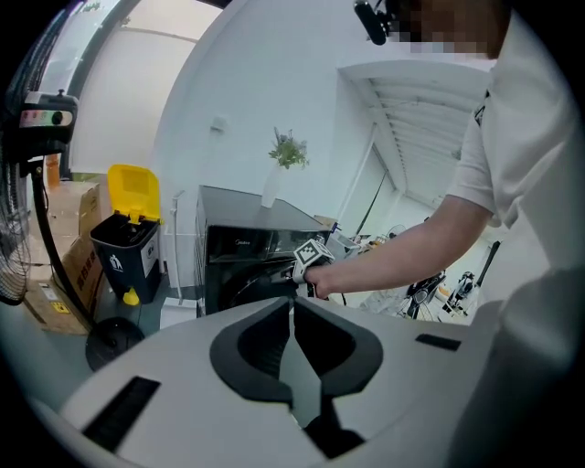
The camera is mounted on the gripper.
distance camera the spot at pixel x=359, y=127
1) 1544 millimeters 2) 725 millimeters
1) 1544 millimeters
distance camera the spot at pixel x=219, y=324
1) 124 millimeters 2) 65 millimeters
2) 65 millimeters
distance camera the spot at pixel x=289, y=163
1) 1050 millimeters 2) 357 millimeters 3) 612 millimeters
3) 612 millimeters
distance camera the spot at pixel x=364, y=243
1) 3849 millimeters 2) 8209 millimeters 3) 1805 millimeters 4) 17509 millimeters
1) 3849 millimeters
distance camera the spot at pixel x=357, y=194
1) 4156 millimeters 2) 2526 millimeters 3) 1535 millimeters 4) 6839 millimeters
2) 2526 millimeters
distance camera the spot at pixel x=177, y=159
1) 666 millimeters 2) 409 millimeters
1) 666 millimeters
